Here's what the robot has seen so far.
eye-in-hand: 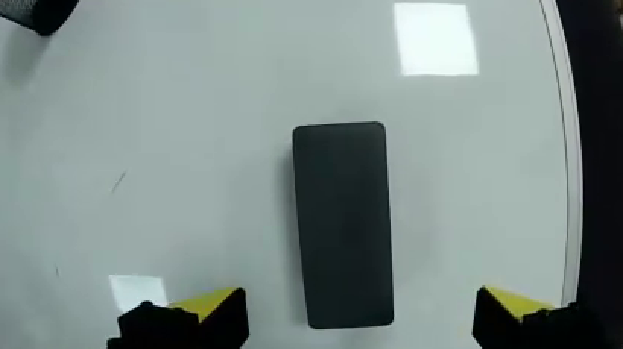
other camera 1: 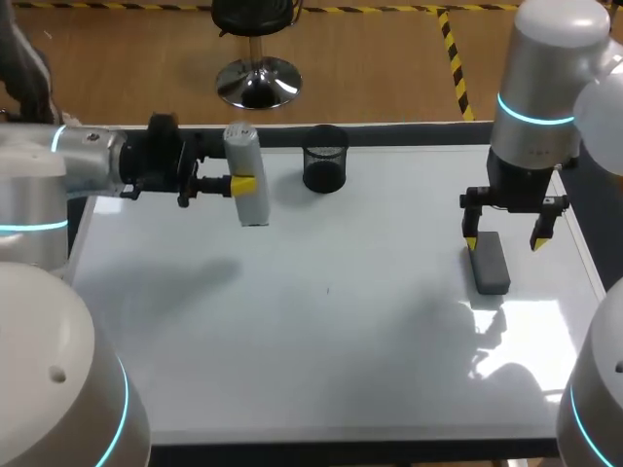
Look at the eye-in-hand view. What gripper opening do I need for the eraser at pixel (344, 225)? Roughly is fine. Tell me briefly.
2 in

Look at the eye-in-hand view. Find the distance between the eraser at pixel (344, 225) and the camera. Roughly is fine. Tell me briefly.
Estimated at 6 in.

